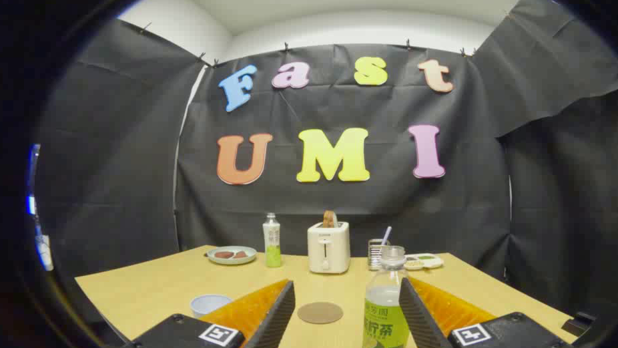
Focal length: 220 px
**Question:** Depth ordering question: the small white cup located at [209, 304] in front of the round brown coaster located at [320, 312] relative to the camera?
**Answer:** Yes

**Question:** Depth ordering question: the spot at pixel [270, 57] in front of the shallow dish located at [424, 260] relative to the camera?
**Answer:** No

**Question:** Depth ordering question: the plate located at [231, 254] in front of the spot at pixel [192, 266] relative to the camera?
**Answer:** No

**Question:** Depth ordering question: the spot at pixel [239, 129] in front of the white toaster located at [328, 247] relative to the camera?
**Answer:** No

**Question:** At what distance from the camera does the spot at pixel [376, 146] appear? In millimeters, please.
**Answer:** That's 942 millimeters.

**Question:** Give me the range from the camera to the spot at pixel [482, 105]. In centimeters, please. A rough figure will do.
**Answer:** Approximately 78 centimeters.

